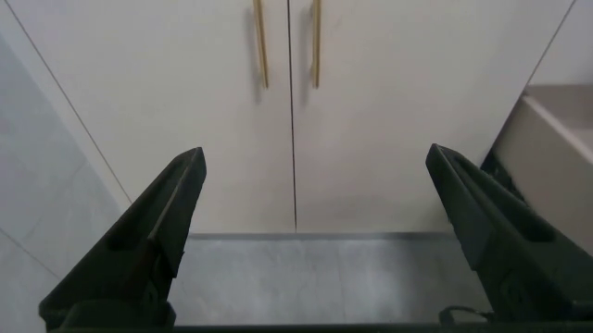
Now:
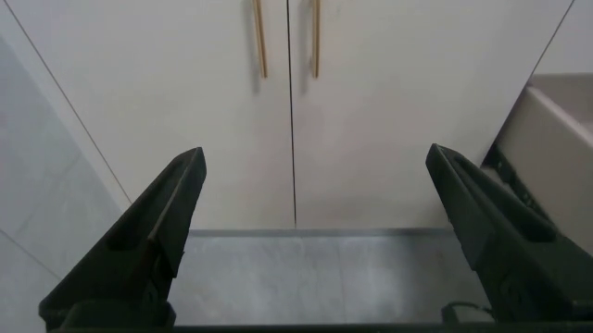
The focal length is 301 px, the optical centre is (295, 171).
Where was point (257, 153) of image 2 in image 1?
[257, 158]
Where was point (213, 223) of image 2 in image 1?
[213, 226]
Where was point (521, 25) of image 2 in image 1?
[517, 35]
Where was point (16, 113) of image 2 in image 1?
[22, 119]
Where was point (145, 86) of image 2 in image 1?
[149, 93]
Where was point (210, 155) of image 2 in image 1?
[212, 160]
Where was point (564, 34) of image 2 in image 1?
[560, 45]
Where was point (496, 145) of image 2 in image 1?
[493, 151]
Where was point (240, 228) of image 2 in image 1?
[241, 230]
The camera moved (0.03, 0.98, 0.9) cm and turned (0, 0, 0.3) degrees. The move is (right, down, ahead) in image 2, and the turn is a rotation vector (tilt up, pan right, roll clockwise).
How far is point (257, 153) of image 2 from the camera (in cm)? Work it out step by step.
In image 1: (257, 158)
Lens distortion: small
Corrected for the turn = (257, 158) rotated by (0, 0, -0.3) degrees = (257, 158)
Shift in y = 158 − 153 = 5 px, too small to triangulate
Estimated depth ≈ 61.7 cm
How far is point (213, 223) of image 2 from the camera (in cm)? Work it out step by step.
In image 1: (213, 226)
Lens distortion: small
Corrected for the turn = (213, 226) rotated by (0, 0, -0.3) degrees = (213, 226)
Shift in y = 226 − 223 = 3 px, too small to triangulate
Estimated depth ≈ 78.2 cm
